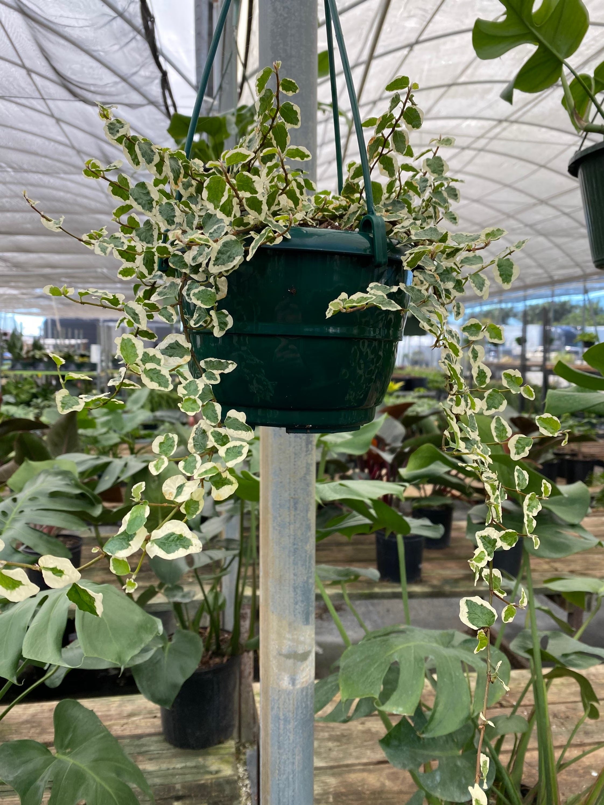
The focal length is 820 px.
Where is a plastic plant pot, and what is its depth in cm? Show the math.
Position in the image: (301, 333)
Edges: (270, 425), (348, 232)
Span in the image = √((348 - 270)² + (425 - 232)²) = 208 px
Physical span ≈ 16.2 cm
Distance from the camera = focal length · physical span / span in the image = 820 · 16.2 / 208 = 63.9 cm
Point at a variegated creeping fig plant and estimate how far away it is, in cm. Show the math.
Position in the image: (230, 231)
Edges: (101, 107), (523, 603)
Span in the image = √((523 - 101)² + (603 - 107)²) = 651 px
Physical span ≈ 53.0 cm
Distance from the camera = focal length · physical span / span in the image = 820 · 53.0 / 651 = 66.8 cm
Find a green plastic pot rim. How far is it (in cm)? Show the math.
Position in the image: (332, 242)
Edges: (261, 247), (404, 250)
Span in the image = √((404 - 261)² + (250 - 247)²) = 143 px
Physical span ≈ 10.8 cm
Distance from the camera = focal length · physical span / span in the image = 820 · 10.8 / 143 = 61.9 cm
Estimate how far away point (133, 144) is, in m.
0.675
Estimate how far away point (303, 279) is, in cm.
62.4
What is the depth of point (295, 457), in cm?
81.5
